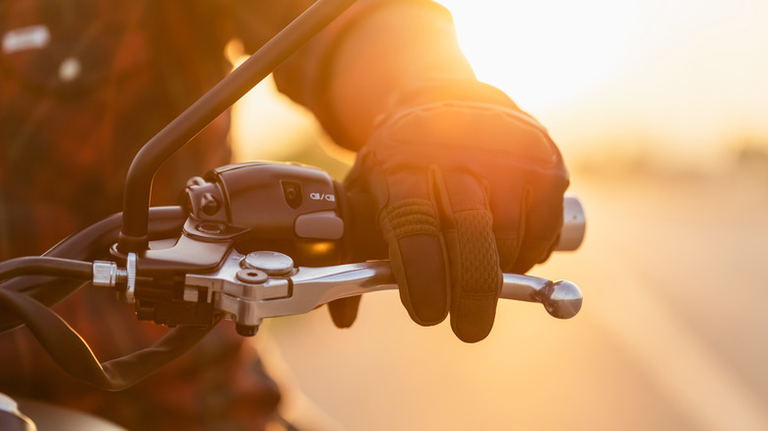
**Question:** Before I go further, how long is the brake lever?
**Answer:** Tip to tip, the brake lever measures about 17.7 cm.

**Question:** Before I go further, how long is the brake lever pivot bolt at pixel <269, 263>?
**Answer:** Tip to tip, the brake lever pivot bolt at pixel <269, 263> measures about 2.3 cm.

